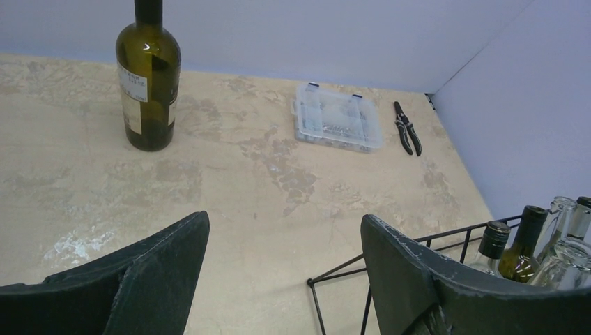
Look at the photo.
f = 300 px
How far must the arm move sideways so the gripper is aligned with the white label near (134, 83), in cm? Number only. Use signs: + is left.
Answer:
20.0
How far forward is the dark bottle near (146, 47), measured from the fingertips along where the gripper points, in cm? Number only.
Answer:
25.8
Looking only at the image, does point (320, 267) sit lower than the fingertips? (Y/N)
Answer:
Y
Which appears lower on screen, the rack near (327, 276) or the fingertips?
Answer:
the rack near (327, 276)
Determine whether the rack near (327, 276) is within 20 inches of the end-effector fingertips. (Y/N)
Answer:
Y
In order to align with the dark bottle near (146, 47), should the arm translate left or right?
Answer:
left
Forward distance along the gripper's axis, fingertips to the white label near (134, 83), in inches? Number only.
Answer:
9.8
